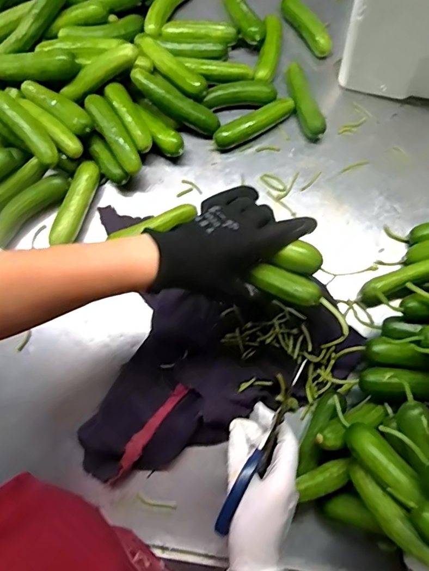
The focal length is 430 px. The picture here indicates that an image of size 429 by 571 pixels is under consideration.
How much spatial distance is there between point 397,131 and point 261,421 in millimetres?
455

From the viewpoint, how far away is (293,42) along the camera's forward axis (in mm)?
659

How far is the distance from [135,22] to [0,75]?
0.213 metres

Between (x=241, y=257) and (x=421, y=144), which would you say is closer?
(x=241, y=257)

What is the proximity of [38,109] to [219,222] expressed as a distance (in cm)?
33.9

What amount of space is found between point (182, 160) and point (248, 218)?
248 mm

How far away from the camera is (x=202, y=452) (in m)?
0.511

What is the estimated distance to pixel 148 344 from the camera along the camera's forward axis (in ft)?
1.731

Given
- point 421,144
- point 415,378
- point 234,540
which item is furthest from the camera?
point 421,144

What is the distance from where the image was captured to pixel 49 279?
347mm

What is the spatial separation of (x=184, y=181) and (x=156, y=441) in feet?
1.120

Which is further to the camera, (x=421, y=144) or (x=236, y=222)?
(x=421, y=144)

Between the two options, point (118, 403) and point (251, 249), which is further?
point (118, 403)

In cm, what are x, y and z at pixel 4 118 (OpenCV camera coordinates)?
(-27.1, -21.6, 55.3)

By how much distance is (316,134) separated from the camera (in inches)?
23.20

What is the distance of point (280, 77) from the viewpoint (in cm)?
63.8

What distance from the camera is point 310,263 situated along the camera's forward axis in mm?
406

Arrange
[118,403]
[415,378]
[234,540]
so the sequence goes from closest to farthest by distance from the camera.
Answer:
[234,540] < [415,378] < [118,403]

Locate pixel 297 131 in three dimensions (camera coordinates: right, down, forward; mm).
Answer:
(120, -223, 619)

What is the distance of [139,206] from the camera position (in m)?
0.591

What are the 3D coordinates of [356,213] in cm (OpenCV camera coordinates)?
(19.4, -9.8, 58.1)

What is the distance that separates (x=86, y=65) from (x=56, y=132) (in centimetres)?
10.0

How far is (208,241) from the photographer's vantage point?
38.1cm
